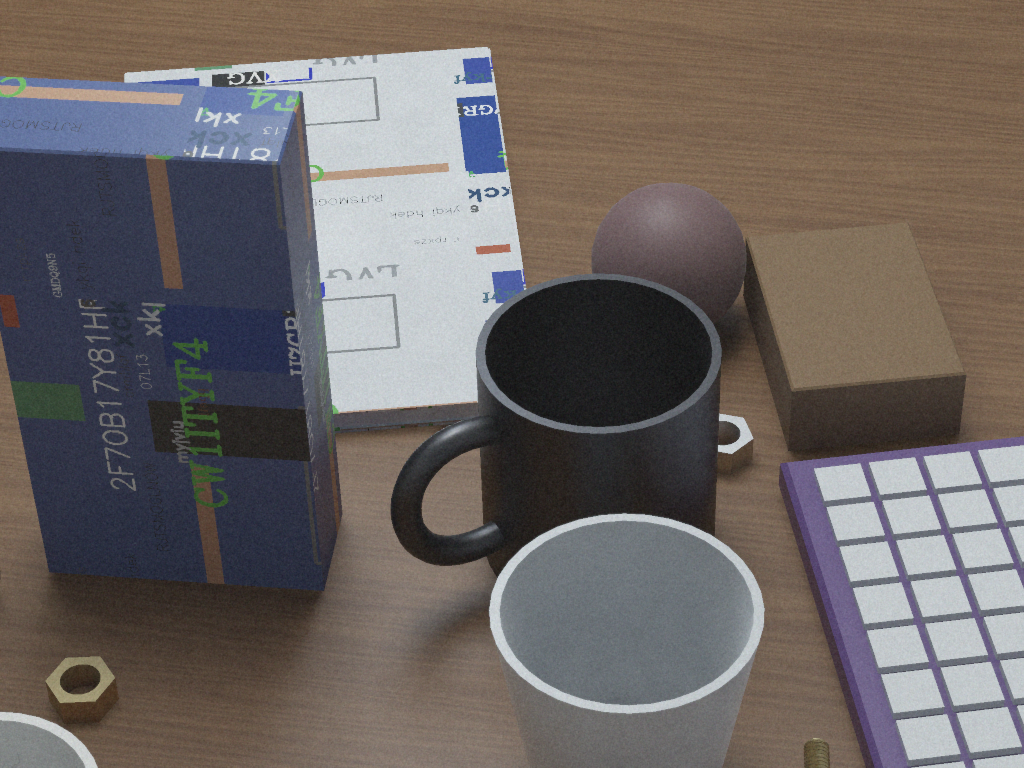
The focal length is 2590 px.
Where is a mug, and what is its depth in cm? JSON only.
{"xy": [578, 379], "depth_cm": 87.9}
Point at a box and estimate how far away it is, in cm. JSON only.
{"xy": [852, 337], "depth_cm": 90.8}
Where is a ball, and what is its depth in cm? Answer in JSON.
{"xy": [675, 244], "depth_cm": 91.7}
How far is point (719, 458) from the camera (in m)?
0.896
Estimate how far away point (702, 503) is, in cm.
83.9
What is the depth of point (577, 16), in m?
1.119
